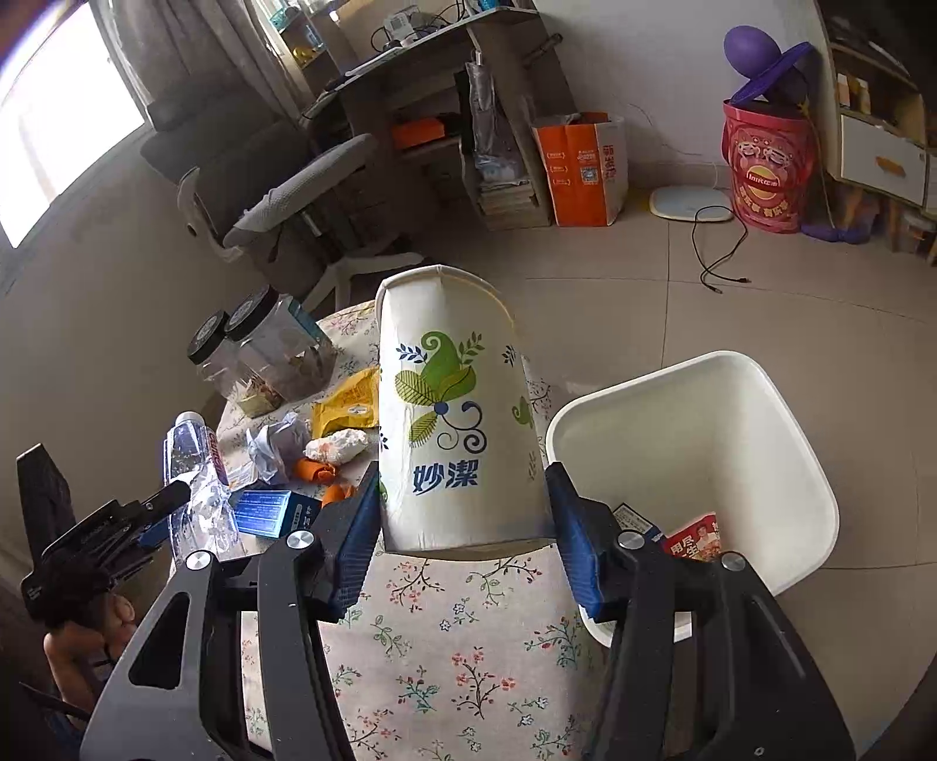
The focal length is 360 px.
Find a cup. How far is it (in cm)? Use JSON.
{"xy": [457, 422], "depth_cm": 9.9}
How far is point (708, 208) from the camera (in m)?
0.81
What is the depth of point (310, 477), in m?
0.37
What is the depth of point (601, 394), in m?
0.31
